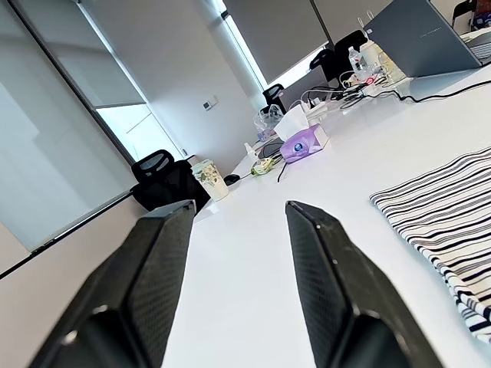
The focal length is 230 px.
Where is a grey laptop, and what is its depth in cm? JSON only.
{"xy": [410, 30], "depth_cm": 58.4}
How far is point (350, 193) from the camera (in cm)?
39.8
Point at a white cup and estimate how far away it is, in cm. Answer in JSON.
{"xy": [205, 172], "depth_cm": 81.7}
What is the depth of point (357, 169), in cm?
45.4
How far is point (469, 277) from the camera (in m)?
0.182
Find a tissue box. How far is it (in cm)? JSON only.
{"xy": [309, 141], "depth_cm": 68.4}
